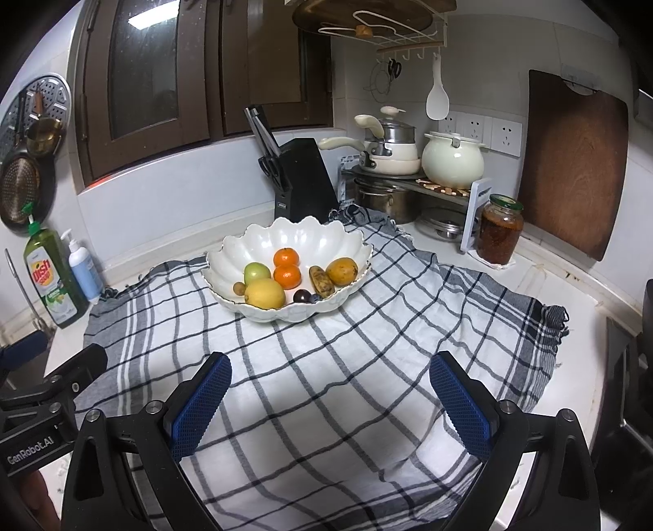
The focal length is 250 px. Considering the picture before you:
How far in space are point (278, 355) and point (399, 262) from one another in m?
0.30

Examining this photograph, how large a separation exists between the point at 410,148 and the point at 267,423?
0.67 m

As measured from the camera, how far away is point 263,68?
508 millimetres

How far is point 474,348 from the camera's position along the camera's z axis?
12.01 inches

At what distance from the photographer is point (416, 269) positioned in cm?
46.6

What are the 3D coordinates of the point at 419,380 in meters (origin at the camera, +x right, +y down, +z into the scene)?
(0.108, 0.120, 0.276)

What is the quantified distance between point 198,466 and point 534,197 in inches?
30.65

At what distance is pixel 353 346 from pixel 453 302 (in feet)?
0.64

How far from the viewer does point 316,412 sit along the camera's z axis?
0.25m

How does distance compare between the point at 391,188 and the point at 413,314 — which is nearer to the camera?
the point at 413,314

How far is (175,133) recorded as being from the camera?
444 millimetres

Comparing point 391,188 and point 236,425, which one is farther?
point 391,188

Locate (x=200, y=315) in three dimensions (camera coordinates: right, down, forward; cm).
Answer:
(-21.8, 5.8, 38.2)

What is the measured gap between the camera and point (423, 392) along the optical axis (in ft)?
0.86

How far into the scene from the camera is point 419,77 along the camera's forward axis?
1.740ft

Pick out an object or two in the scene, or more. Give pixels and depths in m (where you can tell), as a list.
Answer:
- green apple [257,273]
- mango [342,271]: 0.386 m
- white scalloped bowl [314,237]: 0.511 m
- dark plum [302,295]: 0.376 m
- checked cloth [327,368]: 0.300 m
- lemon [265,293]: 0.333 m

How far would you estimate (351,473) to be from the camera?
192mm

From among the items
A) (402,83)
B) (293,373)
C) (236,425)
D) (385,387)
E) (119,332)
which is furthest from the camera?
(402,83)
